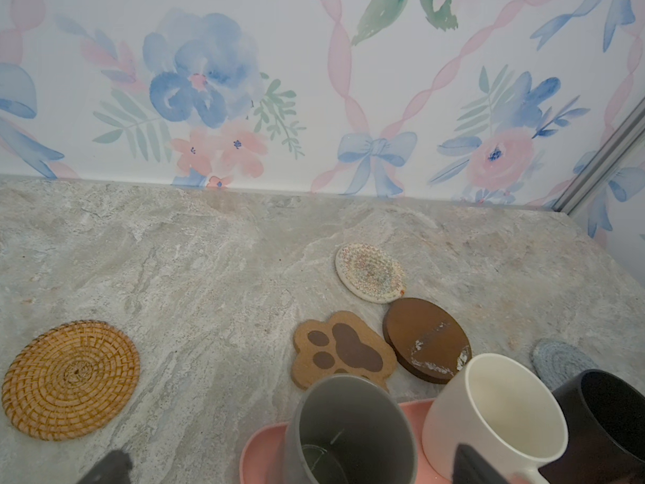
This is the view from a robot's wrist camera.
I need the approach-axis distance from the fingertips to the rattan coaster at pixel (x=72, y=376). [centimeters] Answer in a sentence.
Depth-wise, along the approach, the rattan coaster at pixel (x=72, y=376) lies in front of the fingers by 17 cm.
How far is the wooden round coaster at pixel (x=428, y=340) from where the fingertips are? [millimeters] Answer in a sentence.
Distance from the claw tips to the wooden round coaster at pixel (x=428, y=340) is estimated at 365 mm.
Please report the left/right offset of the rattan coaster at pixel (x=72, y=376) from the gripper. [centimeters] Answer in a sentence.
Centering the tool tip on the rattan coaster at pixel (x=72, y=376) calls for a sideways translation of 19 cm left.
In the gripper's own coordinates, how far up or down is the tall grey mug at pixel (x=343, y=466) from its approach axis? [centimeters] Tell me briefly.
It's 19 cm down in the gripper's frame.
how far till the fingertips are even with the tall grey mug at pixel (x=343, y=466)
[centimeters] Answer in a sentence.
Measured along the approach axis, the fingertips are short of the tall grey mug at pixel (x=343, y=466) by 13 cm.
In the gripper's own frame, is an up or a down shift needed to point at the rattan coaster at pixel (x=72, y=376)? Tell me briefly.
It's down in the gripper's frame.
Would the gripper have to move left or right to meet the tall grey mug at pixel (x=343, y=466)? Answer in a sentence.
Horizontally, the tall grey mug at pixel (x=343, y=466) is offset from the gripper to the right.
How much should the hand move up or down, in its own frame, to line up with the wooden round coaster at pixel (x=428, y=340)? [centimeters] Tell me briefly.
The gripper should go 18 cm down.
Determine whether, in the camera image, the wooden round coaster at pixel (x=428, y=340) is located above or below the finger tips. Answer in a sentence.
In the camera image, the wooden round coaster at pixel (x=428, y=340) is above the finger tips.
